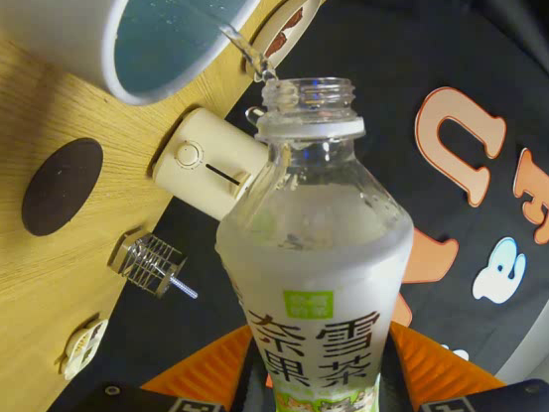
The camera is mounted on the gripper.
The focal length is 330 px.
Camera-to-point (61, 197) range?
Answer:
291 millimeters
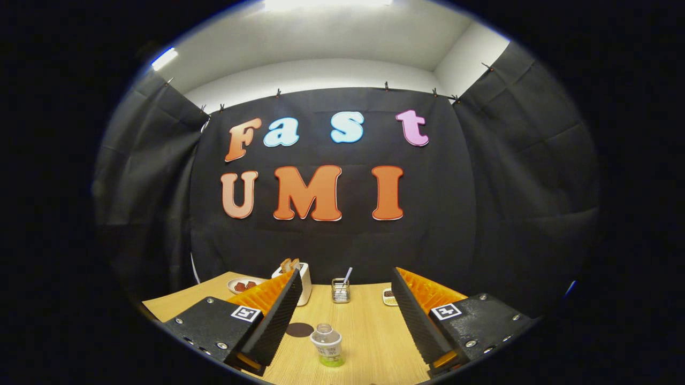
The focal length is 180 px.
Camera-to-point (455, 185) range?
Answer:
803 millimeters
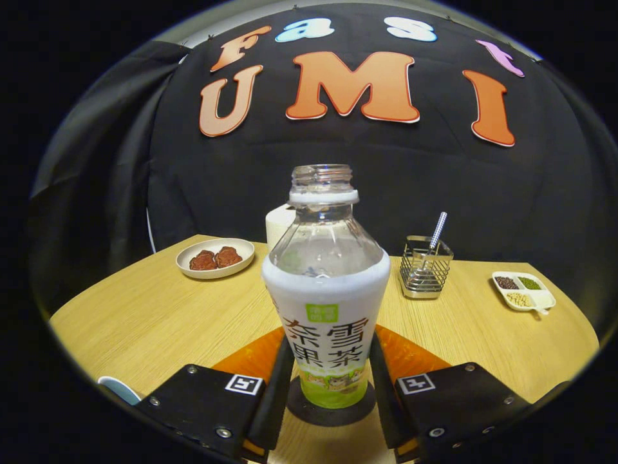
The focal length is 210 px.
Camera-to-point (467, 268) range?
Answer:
388 millimeters
